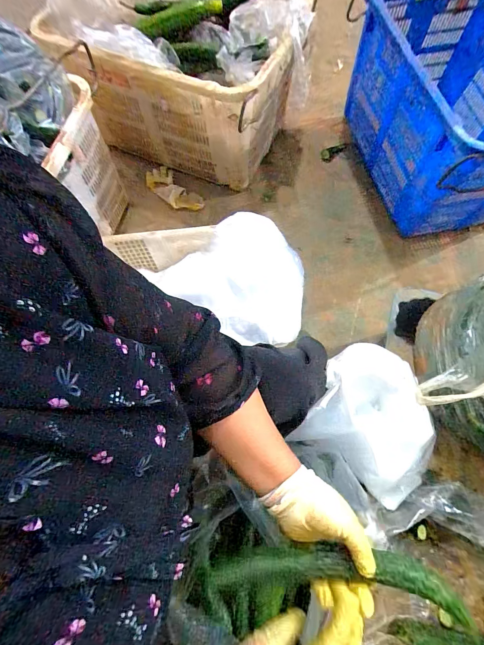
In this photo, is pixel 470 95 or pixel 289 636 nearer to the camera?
pixel 289 636

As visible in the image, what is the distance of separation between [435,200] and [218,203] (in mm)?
642

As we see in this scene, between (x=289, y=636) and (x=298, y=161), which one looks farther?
(x=298, y=161)

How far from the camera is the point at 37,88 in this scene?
1.996ft

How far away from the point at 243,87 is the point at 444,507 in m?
0.959

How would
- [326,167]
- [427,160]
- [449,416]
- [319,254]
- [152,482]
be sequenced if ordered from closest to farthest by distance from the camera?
[152,482], [449,416], [427,160], [319,254], [326,167]

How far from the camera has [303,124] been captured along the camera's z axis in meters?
1.061

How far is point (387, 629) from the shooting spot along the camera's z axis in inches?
20.11

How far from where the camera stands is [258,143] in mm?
938

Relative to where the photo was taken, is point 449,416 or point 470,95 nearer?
point 449,416

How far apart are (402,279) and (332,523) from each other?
2.568 ft

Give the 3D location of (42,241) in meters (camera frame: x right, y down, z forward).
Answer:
(-0.116, -0.047, 0.177)

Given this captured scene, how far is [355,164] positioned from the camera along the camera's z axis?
1.065 meters

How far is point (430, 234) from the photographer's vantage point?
97.0 cm

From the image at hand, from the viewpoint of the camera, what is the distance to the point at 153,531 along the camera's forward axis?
0.221 metres

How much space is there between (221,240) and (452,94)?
45.99 inches

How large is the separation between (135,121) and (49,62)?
283 millimetres

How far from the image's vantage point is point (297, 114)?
100.6cm

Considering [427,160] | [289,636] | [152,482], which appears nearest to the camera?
[152,482]

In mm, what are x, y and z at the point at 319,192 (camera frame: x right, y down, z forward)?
(262, -439, 1032)

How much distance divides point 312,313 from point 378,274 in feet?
0.795

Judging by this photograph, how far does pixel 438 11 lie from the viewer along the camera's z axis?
962 millimetres

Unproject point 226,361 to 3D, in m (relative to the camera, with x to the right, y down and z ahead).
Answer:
(-0.018, 0.045, 0.355)
